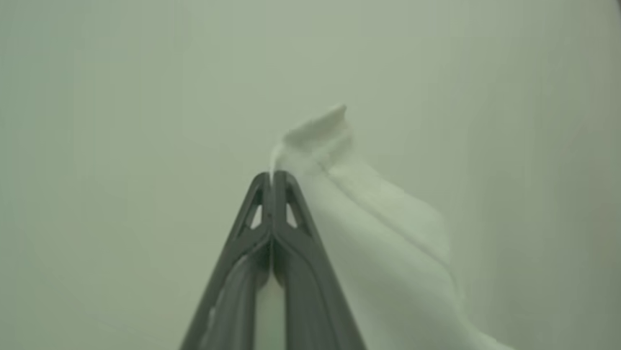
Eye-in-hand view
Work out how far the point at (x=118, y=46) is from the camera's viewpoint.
Approximately 341 millimetres
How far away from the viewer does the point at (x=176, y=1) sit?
Approximately 371 millimetres
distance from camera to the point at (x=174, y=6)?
Approximately 368 millimetres
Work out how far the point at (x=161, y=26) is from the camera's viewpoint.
Approximately 361 millimetres
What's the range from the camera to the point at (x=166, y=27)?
Approximately 361 millimetres
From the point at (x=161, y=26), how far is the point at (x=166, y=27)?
Approximately 5 millimetres
